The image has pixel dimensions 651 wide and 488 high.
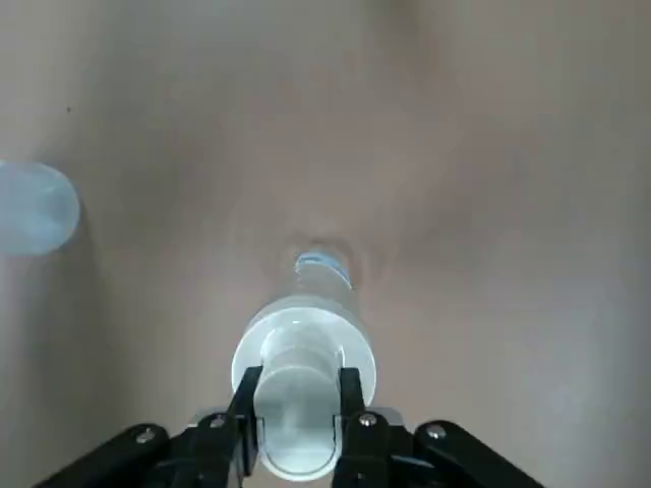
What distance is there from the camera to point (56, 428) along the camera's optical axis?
403 millimetres

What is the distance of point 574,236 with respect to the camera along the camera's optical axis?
39.1cm

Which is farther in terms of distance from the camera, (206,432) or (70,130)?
(70,130)

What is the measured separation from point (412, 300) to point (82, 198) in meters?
0.344

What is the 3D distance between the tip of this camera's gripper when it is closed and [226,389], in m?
0.278

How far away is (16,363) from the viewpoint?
1.309ft

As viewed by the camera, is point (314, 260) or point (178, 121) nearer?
point (314, 260)

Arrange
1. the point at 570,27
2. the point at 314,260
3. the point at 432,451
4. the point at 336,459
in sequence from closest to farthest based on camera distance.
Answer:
the point at 432,451
the point at 336,459
the point at 314,260
the point at 570,27

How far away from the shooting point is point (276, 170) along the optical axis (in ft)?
1.274

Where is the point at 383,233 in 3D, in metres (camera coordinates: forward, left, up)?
(0.392, -0.057, 0.012)

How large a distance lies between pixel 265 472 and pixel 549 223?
1.262ft

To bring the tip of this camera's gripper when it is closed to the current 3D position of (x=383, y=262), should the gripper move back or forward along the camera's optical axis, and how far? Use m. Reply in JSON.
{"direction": "forward", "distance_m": 0.237}

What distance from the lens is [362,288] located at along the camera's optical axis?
0.394m

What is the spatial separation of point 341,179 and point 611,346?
1.059 ft

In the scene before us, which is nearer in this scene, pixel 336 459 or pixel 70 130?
pixel 336 459

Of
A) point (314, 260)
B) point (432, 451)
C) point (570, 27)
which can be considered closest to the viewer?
point (432, 451)

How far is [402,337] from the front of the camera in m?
0.397

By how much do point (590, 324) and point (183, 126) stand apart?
454mm

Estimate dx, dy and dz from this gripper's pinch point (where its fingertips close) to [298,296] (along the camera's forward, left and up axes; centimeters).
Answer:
(2.1, 0.4, 3.2)

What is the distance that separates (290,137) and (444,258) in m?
0.194

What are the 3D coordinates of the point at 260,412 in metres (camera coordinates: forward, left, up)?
(0.128, 0.022, -0.055)

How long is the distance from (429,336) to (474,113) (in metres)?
0.226

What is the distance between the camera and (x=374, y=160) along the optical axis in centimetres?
38.8

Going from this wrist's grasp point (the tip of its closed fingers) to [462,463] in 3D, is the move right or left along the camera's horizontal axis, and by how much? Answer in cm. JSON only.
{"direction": "right", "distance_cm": 3.9}

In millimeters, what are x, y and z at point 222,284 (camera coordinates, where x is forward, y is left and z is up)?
(394, 105, -38)

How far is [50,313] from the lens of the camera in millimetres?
396

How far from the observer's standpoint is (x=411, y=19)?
14.98 inches
